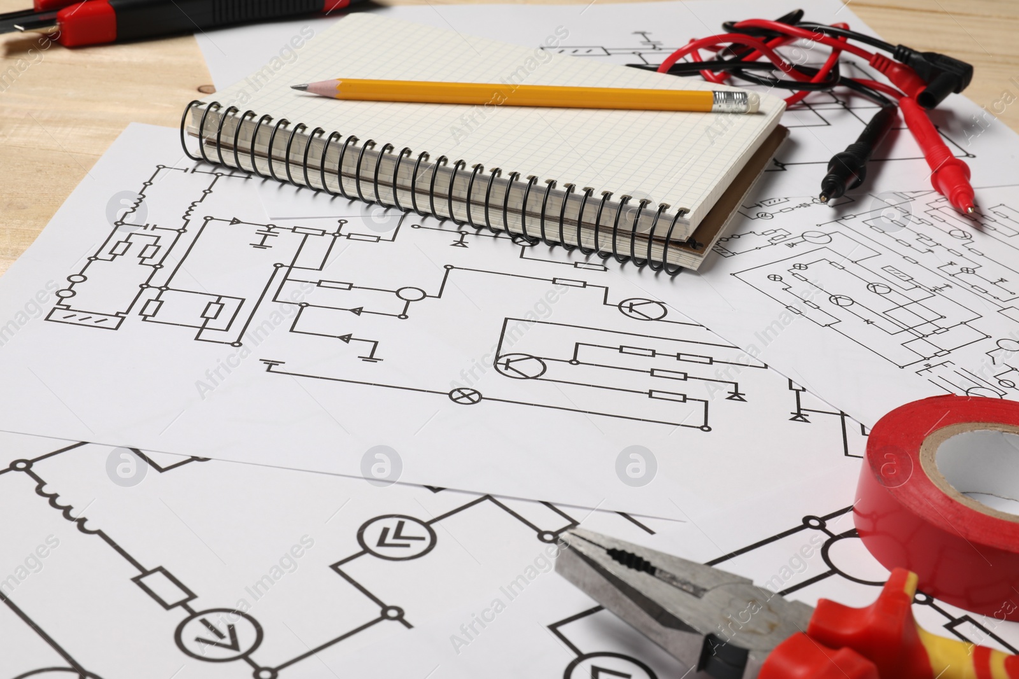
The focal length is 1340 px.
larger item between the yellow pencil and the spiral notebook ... The spiral notebook
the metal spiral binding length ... 19.0 cm
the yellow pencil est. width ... 0.6 cm
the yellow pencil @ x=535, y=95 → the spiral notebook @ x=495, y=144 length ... 3.7 cm
